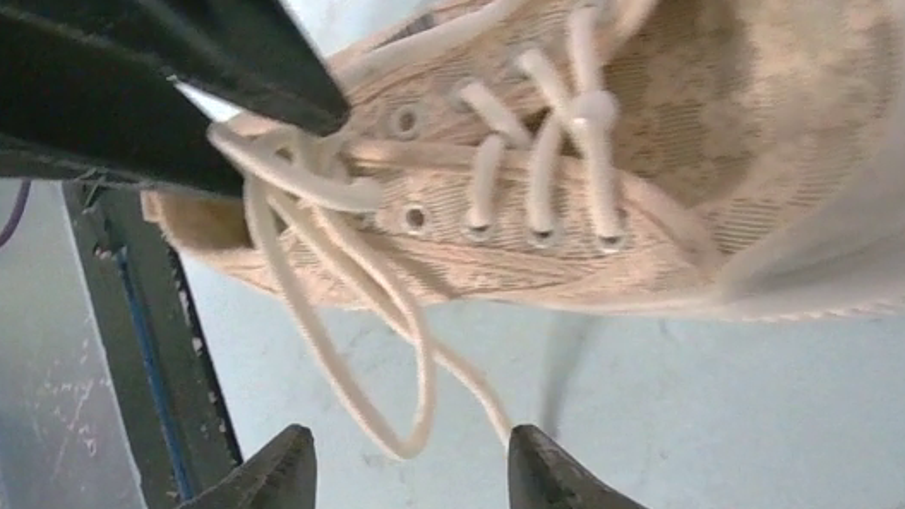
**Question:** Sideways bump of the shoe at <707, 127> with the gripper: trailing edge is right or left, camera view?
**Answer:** Left

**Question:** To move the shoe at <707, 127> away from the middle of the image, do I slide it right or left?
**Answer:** Right

